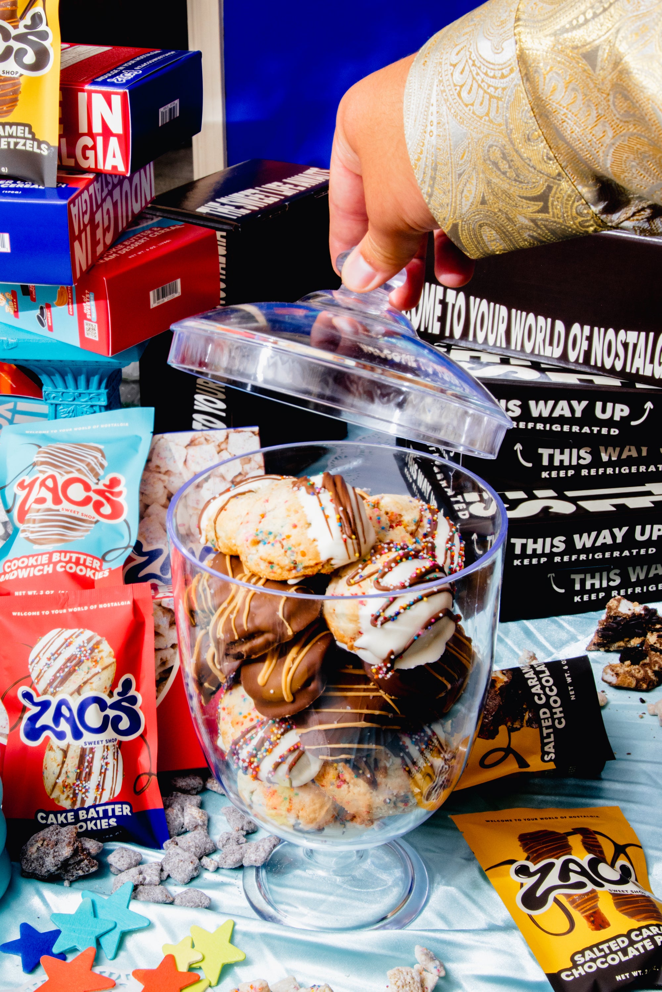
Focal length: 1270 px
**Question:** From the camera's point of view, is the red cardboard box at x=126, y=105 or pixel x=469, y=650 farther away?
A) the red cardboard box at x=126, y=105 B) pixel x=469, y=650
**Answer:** A

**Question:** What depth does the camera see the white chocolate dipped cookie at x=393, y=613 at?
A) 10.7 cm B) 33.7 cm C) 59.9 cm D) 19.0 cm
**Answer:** C

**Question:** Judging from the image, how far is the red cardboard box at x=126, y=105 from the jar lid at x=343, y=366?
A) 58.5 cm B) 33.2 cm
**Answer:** B

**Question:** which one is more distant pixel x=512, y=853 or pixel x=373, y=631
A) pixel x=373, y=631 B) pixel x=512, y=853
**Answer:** B

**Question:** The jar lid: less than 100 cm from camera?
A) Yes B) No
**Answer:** A

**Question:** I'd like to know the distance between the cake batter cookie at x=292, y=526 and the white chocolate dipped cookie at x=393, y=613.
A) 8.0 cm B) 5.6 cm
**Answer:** A

